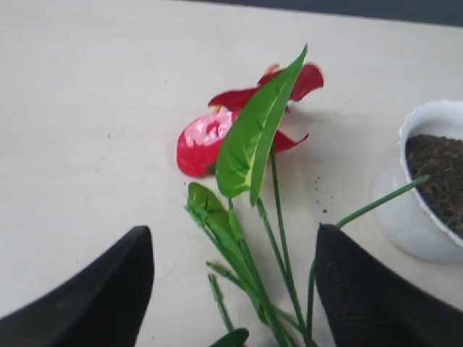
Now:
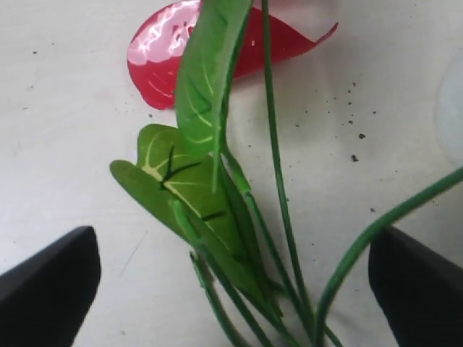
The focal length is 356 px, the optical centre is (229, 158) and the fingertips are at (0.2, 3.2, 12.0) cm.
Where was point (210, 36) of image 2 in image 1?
[246, 128]
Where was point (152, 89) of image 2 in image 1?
[190, 164]
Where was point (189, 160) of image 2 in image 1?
[217, 206]
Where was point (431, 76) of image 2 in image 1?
[366, 178]
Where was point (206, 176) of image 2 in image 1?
[226, 218]
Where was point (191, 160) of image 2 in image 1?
[218, 206]
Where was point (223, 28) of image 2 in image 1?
[257, 125]
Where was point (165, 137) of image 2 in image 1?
[202, 191]
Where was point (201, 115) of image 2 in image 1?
[238, 171]
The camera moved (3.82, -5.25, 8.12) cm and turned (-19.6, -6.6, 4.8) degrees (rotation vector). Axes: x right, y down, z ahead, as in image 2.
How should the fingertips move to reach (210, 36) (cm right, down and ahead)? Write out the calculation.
Same point in image 1: (246, 128)
Lens distortion: small
Corrected for the turn = (246, 128) rotated by (19.6, 6.6, -4.8) degrees = (283, -8)
Parallax in x = 283 - 210 = 73 px
Pixels from centre = 283 - 229 = 54 px
Depth = (focal length * move right - pixels from centre * move ahead) / parallax = (356 * 3.82 - 54 * 8.12) / 73 = (1359.92 - 438.48) / 73 = 921.44 / 73 = 12.6 cm
Right of the camera = (x - centre x) * depth / focal length = (210 - 229) * 12.6 / 356 = -0.7 cm
Down from the camera = (y - centre y) * depth / focal length = (36 - 158) * 12.6 / 356 = -4.3 cm
From the fingertips = (right, down, depth) - fingertips = (-0.7, -4.3, 12.6) - (0.2, 3.2, 12.0) = (-0.9, -7.5, 0.6) cm
Between the fingers? no
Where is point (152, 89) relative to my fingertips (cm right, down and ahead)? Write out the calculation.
Same point in image 1: (190, 164)
Lens distortion: small
Corrected for the turn = (190, 164) rotated by (19.6, 6.6, -4.8) degrees = (226, 40)
Parallax in x = 226 - 152 = 74 px
Pixels from centre = 226 - 229 = -3 px
Depth = (focal length * move right - pixels from centre * move ahead) / parallax = (356 * 3.82 - (-3) * 8.12) / 74 = (1359.92 - (-24.36)) / 74 = 1384.28 / 74 = 18.7 cm
Right of the camera = (x - centre x) * depth / focal length = (152 - 229) * 18.7 / 356 = -4.0 cm
Down from the camera = (y - centre y) * depth / focal length = (89 - 158) * 18.7 / 356 = -3.6 cm
From the fingertips = (right, down, depth) - fingertips = (-4.0, -3.6, 18.7) - (0.2, 3.2, 12.0) = (-4.2, -6.8, 6.7) cm
Between the fingers? no
